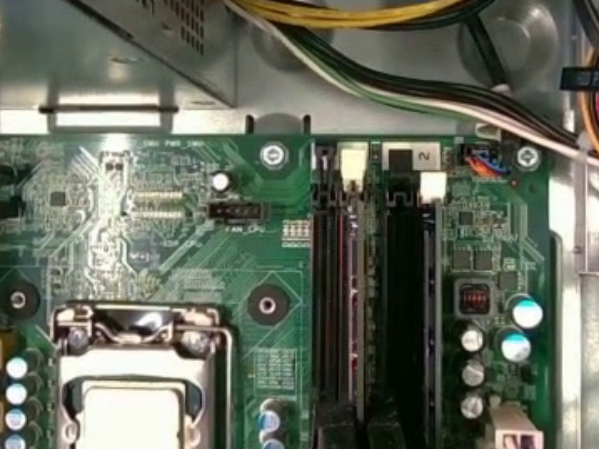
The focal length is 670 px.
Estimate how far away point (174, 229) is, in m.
0.194
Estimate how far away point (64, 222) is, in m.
0.196
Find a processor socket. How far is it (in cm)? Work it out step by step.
Pixel: (145, 401)
Edges: (58, 417), (229, 413)
Apparent size = √((229 - 58)² + (417 - 413)²) = 171 px
Physical size ≈ 4.9 cm
Distance = focal length · physical size / apparent size = 670 · 4.9 / 171 = 19.2 cm
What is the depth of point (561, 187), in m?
0.194
